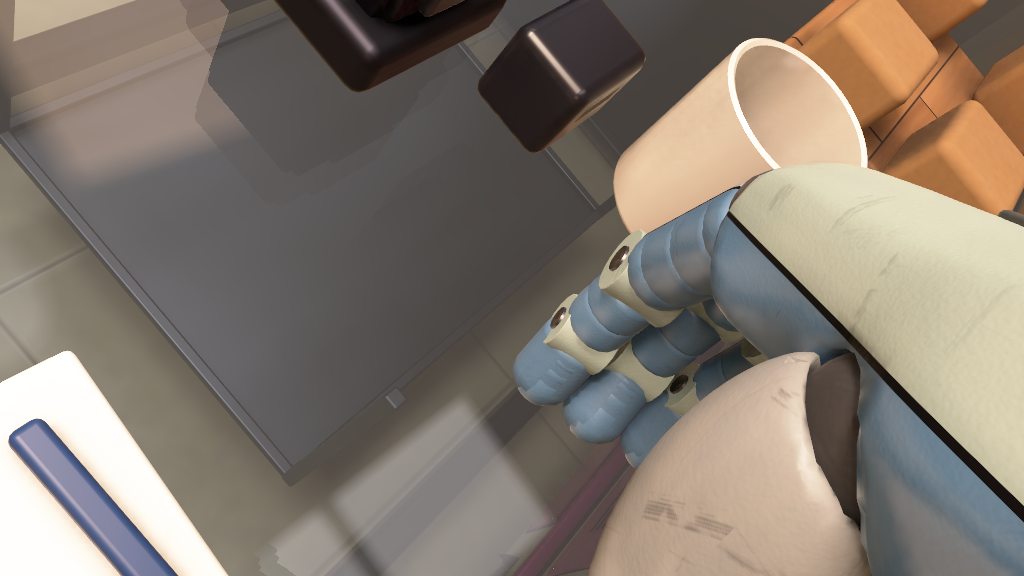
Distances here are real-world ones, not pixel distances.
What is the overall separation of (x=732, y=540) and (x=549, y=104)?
0.27m

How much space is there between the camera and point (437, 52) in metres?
0.39

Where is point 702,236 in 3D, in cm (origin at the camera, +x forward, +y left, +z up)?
(12.7, -2.9, 0.8)

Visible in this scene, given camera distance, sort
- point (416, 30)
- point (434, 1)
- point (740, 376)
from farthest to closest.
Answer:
1. point (416, 30)
2. point (434, 1)
3. point (740, 376)

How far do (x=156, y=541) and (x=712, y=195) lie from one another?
0.846 feet

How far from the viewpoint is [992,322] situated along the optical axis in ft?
0.21

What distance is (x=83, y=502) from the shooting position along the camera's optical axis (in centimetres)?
24.2

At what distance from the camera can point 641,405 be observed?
17.6 centimetres

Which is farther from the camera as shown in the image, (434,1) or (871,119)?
(871,119)

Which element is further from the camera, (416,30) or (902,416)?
(416,30)

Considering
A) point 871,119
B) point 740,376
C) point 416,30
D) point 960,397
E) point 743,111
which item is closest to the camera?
point 960,397

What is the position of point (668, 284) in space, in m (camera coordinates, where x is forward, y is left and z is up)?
(0.138, -0.026, 0.001)

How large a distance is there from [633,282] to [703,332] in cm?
2.5

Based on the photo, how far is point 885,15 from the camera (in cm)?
49.6

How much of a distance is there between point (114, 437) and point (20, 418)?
0.03 m

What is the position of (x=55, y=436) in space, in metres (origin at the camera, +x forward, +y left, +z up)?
(0.246, 0.134, -0.043)

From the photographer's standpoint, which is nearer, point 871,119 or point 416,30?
point 416,30

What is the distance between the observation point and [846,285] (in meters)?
0.08

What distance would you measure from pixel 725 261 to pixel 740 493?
0.125ft

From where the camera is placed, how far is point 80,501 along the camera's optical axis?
0.24 meters

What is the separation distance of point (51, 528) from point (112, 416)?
3.6cm

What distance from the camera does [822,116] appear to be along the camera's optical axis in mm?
405

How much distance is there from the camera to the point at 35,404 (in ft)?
0.83
